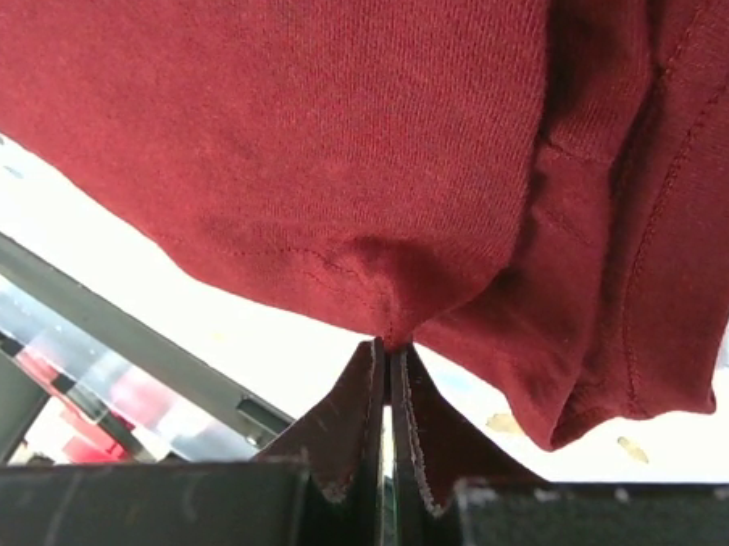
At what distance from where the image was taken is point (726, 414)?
144 mm

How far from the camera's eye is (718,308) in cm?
11.4

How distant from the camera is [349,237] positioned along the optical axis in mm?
142

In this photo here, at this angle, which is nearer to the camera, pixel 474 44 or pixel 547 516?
pixel 547 516

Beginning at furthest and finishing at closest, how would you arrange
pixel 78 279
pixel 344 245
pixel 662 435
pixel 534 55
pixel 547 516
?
pixel 78 279
pixel 662 435
pixel 344 245
pixel 534 55
pixel 547 516

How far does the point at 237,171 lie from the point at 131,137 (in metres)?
0.035

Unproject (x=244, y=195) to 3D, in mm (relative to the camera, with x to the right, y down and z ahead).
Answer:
(-29, -18, 153)

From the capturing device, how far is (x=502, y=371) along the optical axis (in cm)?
16.2

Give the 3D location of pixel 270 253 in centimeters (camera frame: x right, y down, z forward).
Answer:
(-2.4, -0.5, 16.4)

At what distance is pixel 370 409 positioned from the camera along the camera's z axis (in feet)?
0.326

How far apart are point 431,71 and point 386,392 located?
55 millimetres

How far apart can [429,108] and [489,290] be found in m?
0.050

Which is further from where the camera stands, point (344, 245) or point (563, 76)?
point (344, 245)

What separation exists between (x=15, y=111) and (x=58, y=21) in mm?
57

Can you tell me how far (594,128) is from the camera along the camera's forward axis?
0.299 feet

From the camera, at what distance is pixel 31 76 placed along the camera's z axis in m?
0.168

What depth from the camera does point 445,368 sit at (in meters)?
0.212

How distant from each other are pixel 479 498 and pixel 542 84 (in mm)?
68

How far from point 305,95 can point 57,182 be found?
0.740 ft

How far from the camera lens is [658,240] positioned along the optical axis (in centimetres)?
10.9

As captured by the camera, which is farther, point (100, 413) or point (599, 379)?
point (100, 413)

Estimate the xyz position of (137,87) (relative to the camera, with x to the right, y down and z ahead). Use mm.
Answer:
(-52, -42, 147)

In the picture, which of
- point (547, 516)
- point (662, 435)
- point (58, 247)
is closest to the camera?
point (547, 516)
